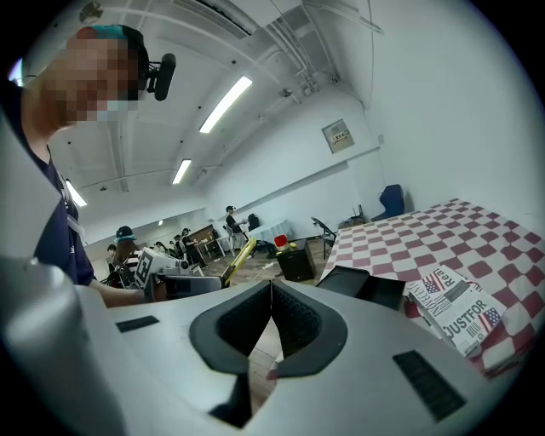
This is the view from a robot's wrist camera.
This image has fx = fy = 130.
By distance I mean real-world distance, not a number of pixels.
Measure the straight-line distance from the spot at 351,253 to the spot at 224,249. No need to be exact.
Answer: 521 centimetres
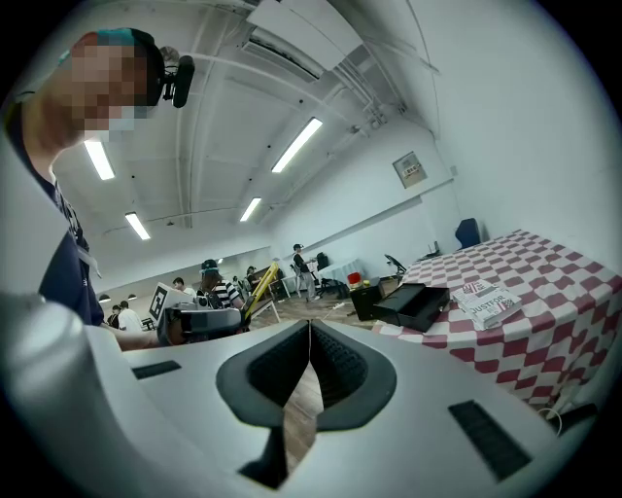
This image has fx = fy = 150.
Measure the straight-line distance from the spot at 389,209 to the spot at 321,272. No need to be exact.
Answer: 195 centimetres
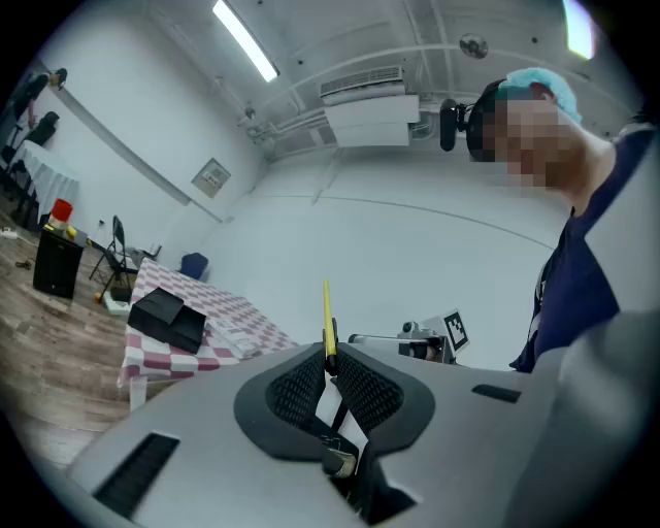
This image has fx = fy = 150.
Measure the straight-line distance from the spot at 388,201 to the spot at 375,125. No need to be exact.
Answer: 86 centimetres
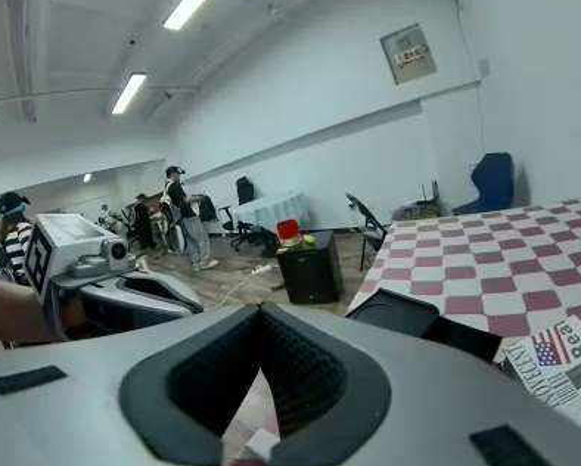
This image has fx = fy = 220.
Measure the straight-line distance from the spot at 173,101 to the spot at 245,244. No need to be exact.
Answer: 327 centimetres
